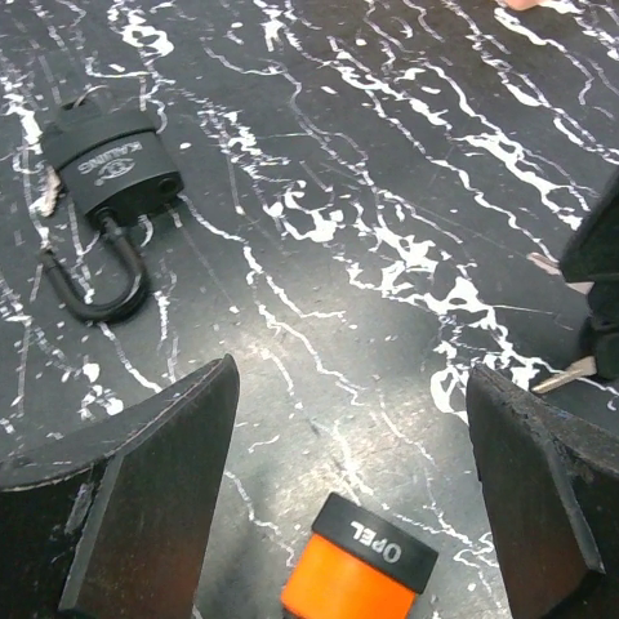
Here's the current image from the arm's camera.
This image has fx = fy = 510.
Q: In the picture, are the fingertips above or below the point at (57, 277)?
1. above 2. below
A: 2
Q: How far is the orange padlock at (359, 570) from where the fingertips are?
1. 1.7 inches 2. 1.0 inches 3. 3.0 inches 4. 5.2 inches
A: 3
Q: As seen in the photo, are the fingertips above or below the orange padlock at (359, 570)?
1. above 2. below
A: 1
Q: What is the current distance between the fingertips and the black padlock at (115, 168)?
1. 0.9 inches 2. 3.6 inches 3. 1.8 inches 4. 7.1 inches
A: 4
